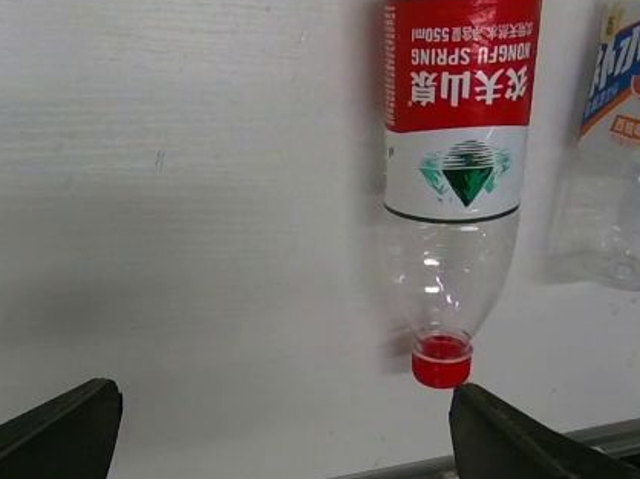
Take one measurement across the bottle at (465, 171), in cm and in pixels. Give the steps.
True size ≈ 5.8 cm
Opposite edges: (386, 171), (522, 171)
Apparent size = 522 - 386 = 136 px
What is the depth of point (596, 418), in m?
0.454
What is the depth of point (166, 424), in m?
0.326
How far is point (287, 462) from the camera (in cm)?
36.8
